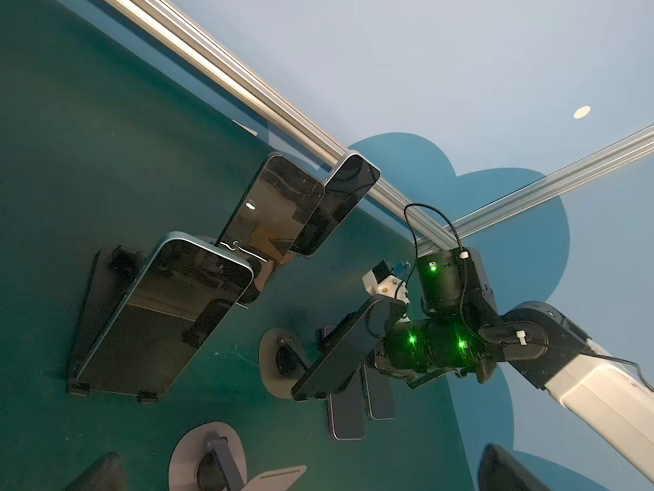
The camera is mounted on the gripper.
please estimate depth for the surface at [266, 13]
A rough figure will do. 44 centimeters.
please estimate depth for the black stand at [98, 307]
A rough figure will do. 29 centimeters.
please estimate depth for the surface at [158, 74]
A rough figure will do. 46 centimeters.
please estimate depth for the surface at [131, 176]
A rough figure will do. 37 centimeters.
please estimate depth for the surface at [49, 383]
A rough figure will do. 25 centimeters.
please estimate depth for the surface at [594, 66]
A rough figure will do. 59 centimeters.
